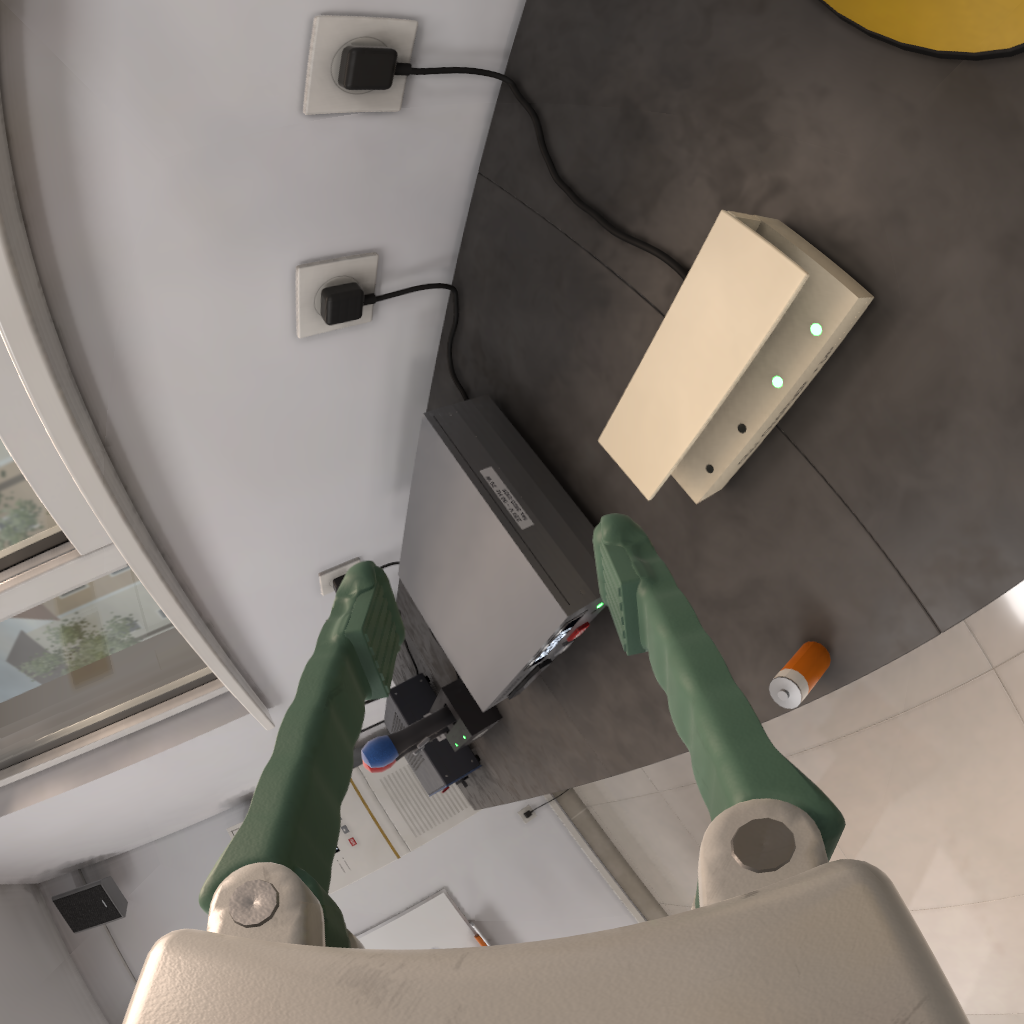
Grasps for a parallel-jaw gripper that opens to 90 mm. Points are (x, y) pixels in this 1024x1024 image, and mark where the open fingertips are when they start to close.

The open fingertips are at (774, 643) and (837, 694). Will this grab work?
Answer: Yes

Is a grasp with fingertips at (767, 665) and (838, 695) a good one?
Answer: Yes

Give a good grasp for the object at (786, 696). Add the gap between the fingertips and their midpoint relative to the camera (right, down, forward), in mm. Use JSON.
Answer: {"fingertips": [[779, 649], [828, 691]], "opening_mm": 47, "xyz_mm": [201, 109, 308]}

